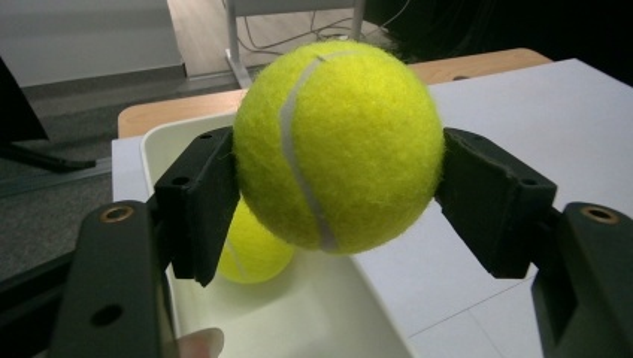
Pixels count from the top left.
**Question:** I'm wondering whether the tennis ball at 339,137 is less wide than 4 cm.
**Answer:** No.

